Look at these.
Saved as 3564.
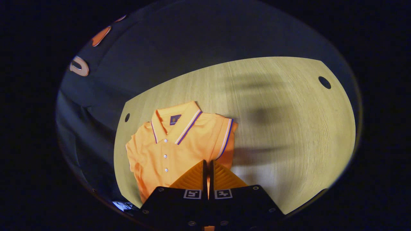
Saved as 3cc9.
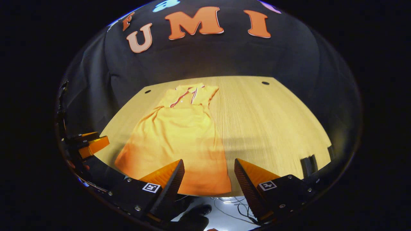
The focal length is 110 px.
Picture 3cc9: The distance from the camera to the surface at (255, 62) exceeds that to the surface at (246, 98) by 12.9 centimetres.
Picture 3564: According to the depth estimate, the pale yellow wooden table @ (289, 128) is 15.4 centimetres from the camera.
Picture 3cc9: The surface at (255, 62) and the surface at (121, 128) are 89.8 centimetres apart.
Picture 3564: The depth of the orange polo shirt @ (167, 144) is 24.4 centimetres.
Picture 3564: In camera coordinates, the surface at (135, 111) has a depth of 40.6 centimetres.
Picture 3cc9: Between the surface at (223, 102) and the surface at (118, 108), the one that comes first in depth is the surface at (223, 102).
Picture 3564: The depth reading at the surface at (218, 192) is 6.3 centimetres.
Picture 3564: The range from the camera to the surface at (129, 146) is 31.1 centimetres.
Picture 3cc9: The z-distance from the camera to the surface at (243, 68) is 61.7 centimetres.
